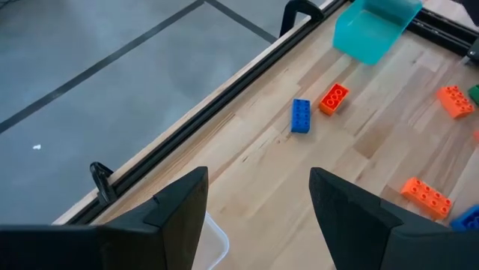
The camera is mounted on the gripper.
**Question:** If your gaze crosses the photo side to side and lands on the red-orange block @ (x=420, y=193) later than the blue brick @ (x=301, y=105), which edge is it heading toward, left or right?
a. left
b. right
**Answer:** b

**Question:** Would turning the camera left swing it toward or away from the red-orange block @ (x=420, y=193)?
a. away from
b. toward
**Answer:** a

